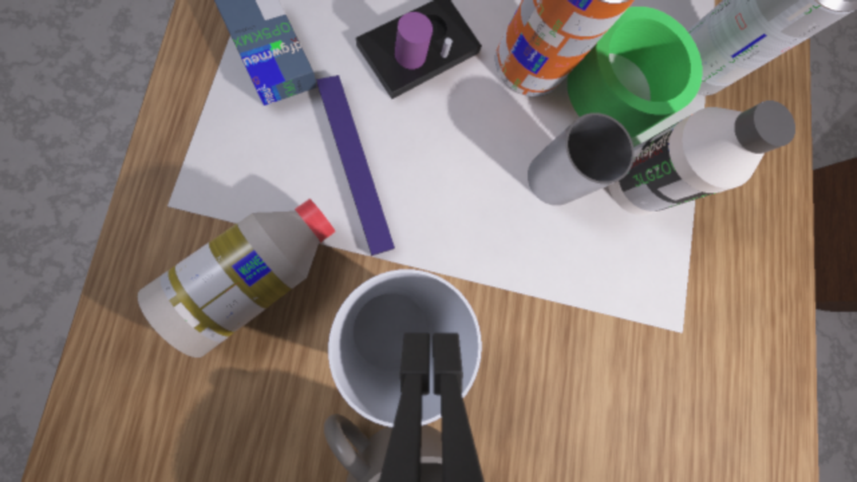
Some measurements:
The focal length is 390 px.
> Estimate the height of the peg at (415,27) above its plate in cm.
3.3 cm.
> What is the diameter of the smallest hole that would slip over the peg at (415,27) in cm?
2.6 cm.
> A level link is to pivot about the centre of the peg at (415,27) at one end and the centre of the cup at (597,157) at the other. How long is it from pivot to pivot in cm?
16.3 cm.
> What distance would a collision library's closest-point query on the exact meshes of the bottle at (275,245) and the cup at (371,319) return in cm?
3.9 cm.
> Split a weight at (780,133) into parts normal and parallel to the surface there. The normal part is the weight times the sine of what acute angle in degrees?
90 deg.
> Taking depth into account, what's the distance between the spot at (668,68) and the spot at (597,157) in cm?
12.2 cm.
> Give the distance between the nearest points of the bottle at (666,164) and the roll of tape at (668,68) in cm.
1.3 cm.
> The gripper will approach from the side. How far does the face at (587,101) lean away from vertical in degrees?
0 deg.
